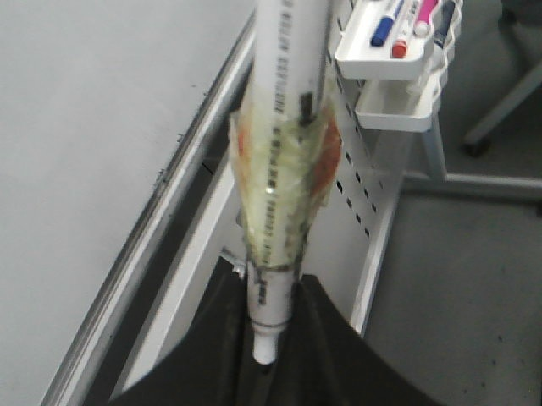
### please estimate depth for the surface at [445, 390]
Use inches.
The surface at [445, 390] sits about 32.7 in away.

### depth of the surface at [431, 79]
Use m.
0.487 m or so.

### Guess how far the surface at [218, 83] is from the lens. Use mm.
Around 264 mm.

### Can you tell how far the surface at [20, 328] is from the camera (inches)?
It's roughly 7.0 in from the lens.

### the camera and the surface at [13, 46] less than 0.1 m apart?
no

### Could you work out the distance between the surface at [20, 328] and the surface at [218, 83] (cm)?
They're about 16.8 cm apart.

